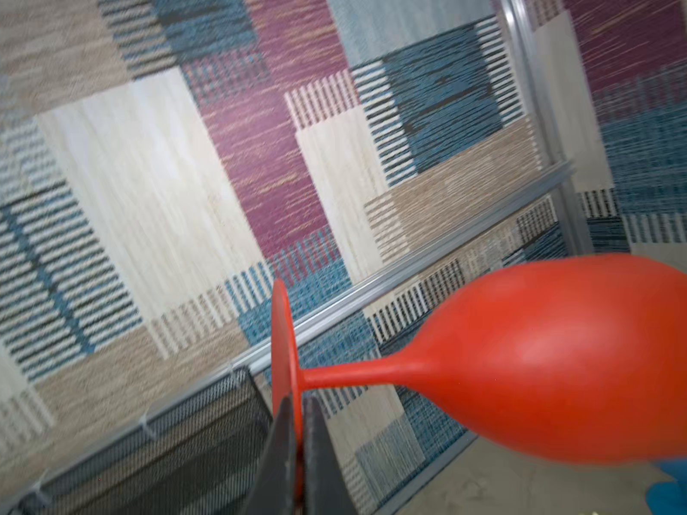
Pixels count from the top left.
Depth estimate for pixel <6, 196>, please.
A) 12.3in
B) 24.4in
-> A) 12.3in
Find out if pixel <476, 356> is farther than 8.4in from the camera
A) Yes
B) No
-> B) No
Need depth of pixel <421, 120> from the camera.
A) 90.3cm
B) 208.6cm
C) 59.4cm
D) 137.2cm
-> C) 59.4cm
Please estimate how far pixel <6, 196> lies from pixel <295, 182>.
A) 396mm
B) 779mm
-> A) 396mm
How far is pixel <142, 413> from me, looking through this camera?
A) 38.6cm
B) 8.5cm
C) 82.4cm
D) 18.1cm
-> A) 38.6cm
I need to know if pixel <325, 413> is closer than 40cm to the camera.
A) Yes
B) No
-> B) No
